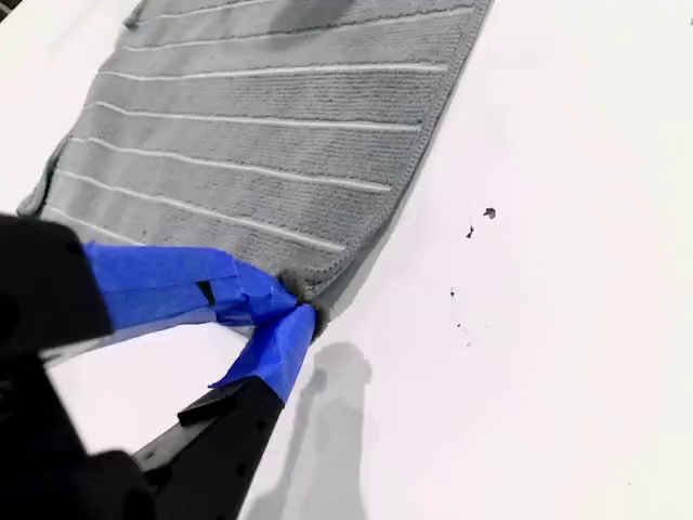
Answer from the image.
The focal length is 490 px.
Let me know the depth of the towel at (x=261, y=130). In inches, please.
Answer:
Approx. 8.5 in
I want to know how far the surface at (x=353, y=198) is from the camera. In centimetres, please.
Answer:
Approx. 17.6 cm
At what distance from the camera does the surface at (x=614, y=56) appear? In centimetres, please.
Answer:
Approx. 14.5 cm
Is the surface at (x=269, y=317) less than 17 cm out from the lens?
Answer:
Yes
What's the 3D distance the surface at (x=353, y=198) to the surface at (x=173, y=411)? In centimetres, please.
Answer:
Approx. 10.7 cm
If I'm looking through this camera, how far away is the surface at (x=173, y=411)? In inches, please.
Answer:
Approx. 7.5 in
